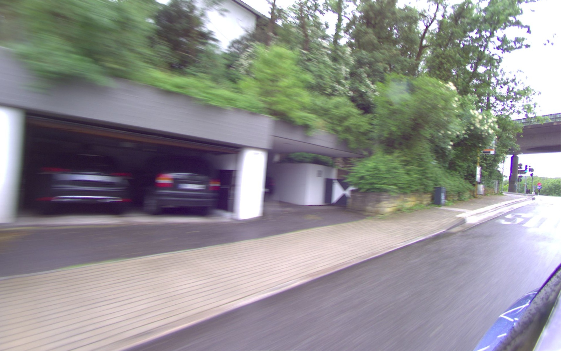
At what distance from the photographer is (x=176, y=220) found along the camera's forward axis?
273 inches

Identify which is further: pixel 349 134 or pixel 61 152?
pixel 349 134

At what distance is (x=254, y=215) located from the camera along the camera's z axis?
784cm

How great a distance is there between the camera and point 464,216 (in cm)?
953

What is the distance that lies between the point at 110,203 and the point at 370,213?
7.83m

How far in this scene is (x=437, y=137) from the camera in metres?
12.2

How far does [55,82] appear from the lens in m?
5.07

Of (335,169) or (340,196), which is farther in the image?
(335,169)

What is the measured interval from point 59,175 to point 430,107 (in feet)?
34.8

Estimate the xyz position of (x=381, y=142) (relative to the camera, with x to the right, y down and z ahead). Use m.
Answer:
(4.14, -1.11, 11.50)

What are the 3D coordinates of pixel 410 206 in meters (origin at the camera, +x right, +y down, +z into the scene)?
(4.89, 1.21, 10.61)

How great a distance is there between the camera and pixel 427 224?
8.40 metres

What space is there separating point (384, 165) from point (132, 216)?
25.6 ft

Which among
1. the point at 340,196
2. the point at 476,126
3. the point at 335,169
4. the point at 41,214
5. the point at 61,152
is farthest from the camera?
the point at 476,126

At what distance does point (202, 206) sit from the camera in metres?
8.50

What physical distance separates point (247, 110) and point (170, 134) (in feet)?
6.56

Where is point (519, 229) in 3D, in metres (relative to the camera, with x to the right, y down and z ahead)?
(6.86, 1.54, 8.17)

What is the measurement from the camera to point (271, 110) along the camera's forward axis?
9.03 metres

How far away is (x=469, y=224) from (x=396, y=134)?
3.52 metres

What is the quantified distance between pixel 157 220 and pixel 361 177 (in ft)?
22.4

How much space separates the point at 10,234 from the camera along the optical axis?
459cm

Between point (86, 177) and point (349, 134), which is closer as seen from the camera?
point (86, 177)

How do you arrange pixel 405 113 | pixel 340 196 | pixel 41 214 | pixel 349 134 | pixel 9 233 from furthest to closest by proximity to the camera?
pixel 340 196 → pixel 349 134 → pixel 405 113 → pixel 41 214 → pixel 9 233
